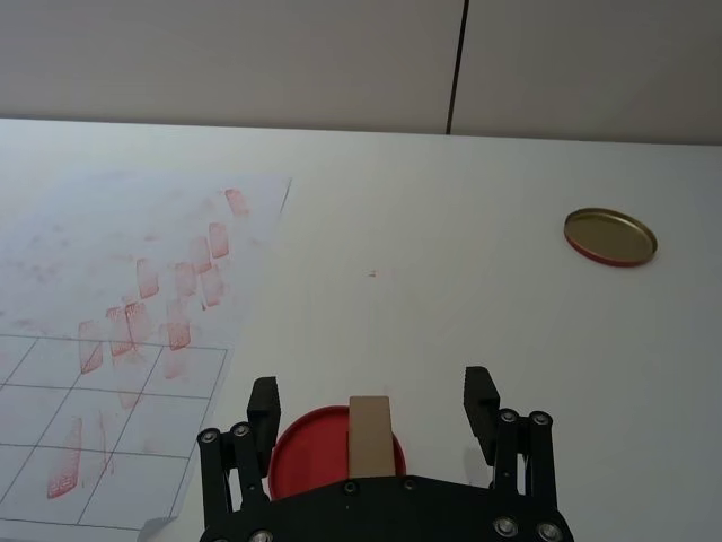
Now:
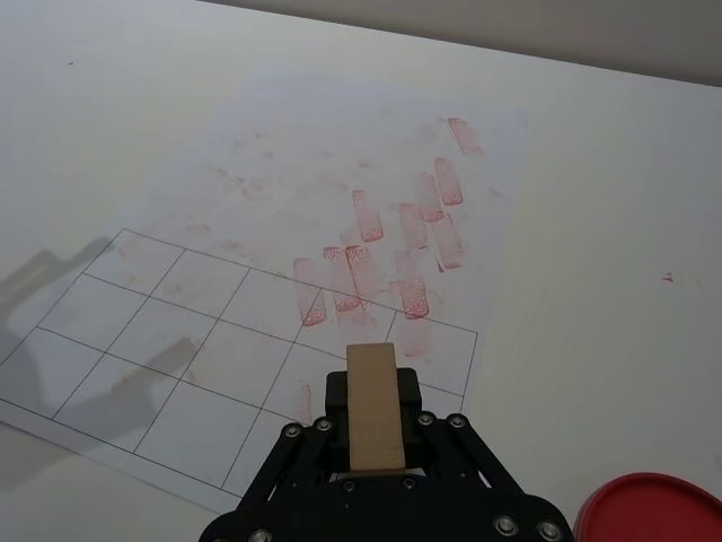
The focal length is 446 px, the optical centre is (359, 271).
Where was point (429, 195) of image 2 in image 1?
[201, 253]
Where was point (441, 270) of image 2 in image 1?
[204, 308]
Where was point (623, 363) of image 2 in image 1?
[339, 348]
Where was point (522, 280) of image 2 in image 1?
[269, 303]
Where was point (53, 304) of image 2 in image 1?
out of view
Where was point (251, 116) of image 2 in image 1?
[52, 214]
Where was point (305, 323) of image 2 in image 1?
[83, 371]
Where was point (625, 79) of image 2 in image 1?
[367, 140]
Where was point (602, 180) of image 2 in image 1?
[341, 217]
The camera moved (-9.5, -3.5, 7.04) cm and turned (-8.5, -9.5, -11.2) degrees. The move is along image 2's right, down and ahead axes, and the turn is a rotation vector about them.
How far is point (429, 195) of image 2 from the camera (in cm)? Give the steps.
Same point in image 1: (201, 253)
Lens distortion: small
Corrected for the turn = (201, 253) rotated by (8.5, 9.5, 11.2) degrees = (290, 165)
Parallax in x = 290 − 429 = -139 px
Pixels from centre = 290 − 359 = -69 px
Depth = (focal length × move right − pixels from centre × move ahead) / parallax = (446 × (-9.5) − (-69) × 7.04) / (-139) = (-4237 − (-485.76)) / (-139) = -3751.24 / (-139) = 27.0 cm
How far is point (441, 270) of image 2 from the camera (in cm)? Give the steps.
Same point in image 1: (204, 308)
Lens distortion: small
Corrected for the turn = (204, 308) rotated by (8.5, 9.5, 11.2) degrees = (285, 219)
Parallax in x = 285 − 441 = -156 px
Pixels from centre = 285 − 359 = -74 px
Depth = (focal length × move right − pixels from centre × move ahead) / parallax = (446 × (-9.5) − (-74) × 7.04) / (-156) = (-4237 − (-520.96)) / (-156) = -3716.04 / (-156) = 23.8 cm
